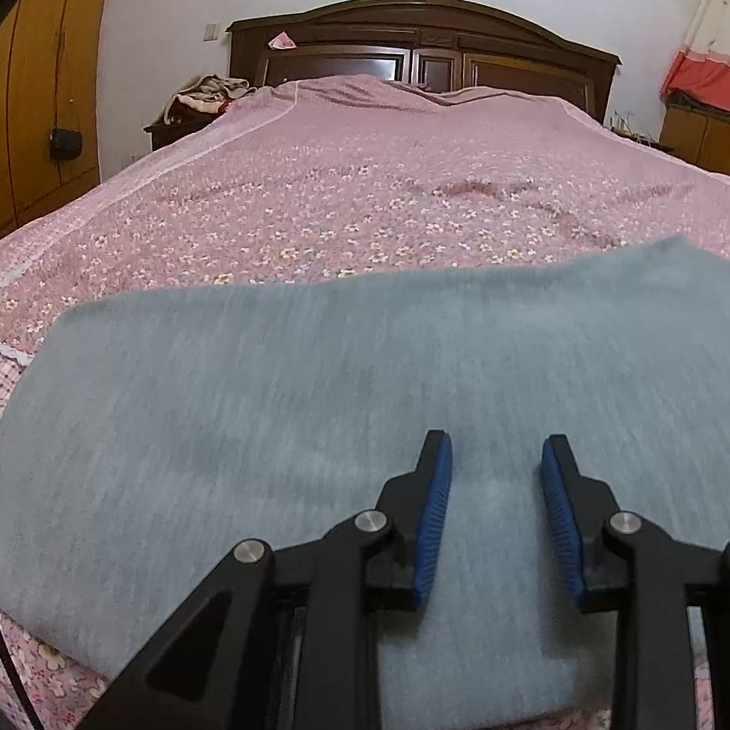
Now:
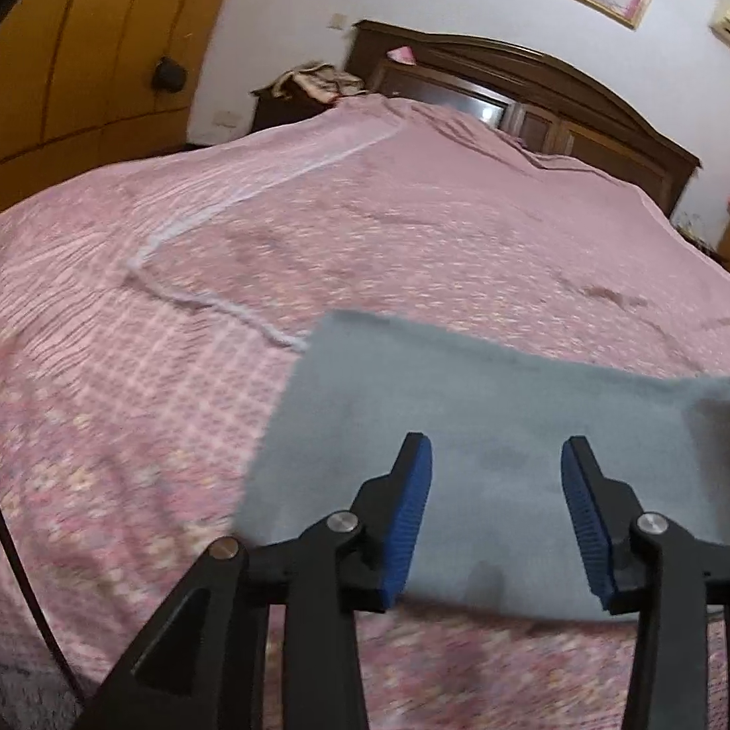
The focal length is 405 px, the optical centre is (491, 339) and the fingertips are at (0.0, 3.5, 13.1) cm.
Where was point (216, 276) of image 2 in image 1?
[11, 321]
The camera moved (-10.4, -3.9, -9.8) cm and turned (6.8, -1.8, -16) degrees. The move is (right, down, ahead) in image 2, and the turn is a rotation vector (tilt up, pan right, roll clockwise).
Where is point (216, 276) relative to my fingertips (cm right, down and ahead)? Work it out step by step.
Same point in image 1: (11, 321)
Lens distortion: too large to triangulate
Depth ≈ 21.3 cm
Right of the camera ≈ -17.6 cm
Down from the camera ≈ -4.1 cm
Offset = (right, down, depth) - fingertips = (-17.6, -4.1, 21.3) - (0.0, 3.5, 13.1) = (-17.6, -7.6, 8.2) cm
Is that point where the fingertips would close? no
